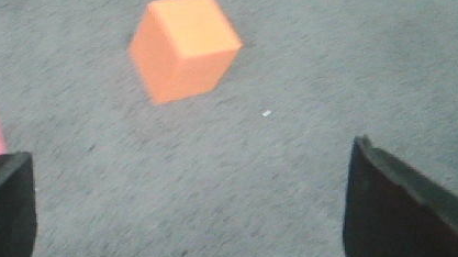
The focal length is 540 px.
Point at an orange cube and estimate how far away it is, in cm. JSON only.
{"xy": [183, 46], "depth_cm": 41.0}
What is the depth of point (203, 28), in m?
0.431
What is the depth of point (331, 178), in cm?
45.5
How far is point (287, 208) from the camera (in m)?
0.421
